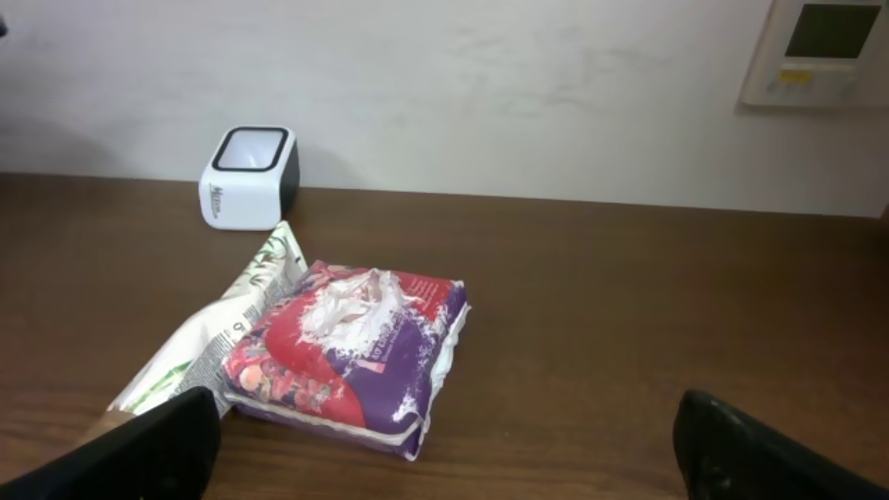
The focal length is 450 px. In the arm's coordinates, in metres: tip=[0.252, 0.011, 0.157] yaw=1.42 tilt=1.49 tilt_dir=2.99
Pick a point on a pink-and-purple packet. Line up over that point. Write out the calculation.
Pink-and-purple packet: pixel (338, 367)
Where the gripper would land: below the picture
Gap right in the picture ≈ -0.057 m
Gap up in the picture ≈ 0.127 m
Picture right, in the arm's axes = (cos(yaw), sin(yaw)) = (cos(1.42), sin(1.42)) = (0.150, 0.989)
Picture up, in the arm's axes = (-sin(yaw), cos(yaw)) = (-0.989, 0.150)
Move = gap right × picture right + gap up × picture up = -0.057 × (0.150, 0.989) + 0.127 × (-0.989, 0.150) = (-0.134, -0.037) m
New position = tip + move = (0.252, 0.011) + (-0.134, -0.037) = (0.118, -0.026) m
Length of the move = √((-0.134)² + (-0.037)²) = 0.139 m
Lined up to begin with (within 0.02 m)? 0.139 ≥ 0.02, so no
